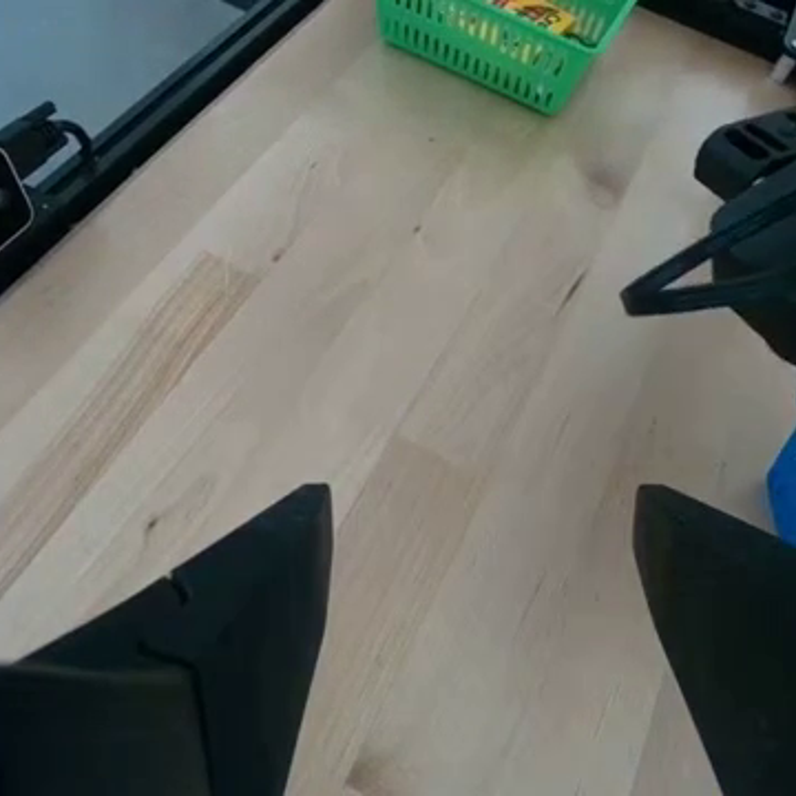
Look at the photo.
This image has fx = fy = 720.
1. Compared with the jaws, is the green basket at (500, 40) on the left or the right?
Right.
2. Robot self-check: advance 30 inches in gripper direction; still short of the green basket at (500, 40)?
No.
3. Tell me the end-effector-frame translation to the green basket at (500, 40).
Right: 1.3 inches, up: 4.0 inches, forward: 14.6 inches.
